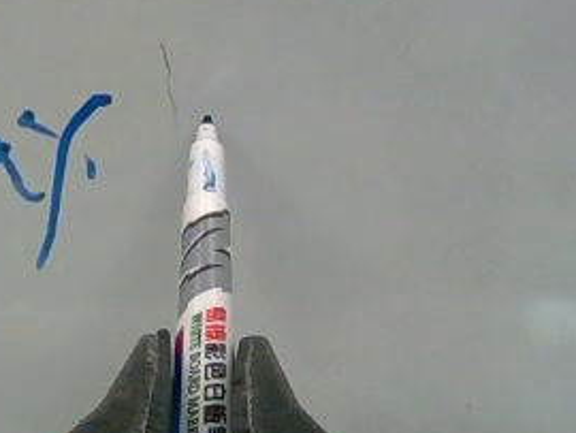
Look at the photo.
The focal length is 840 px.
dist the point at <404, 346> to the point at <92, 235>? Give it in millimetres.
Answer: ~95 millimetres
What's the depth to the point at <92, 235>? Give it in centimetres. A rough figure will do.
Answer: ~22 centimetres
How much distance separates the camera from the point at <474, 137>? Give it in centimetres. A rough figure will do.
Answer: ~21 centimetres
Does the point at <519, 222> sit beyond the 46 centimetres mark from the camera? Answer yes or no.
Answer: no
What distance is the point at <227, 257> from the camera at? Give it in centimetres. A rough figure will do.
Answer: ~16 centimetres
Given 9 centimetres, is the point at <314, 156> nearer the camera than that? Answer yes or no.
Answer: no
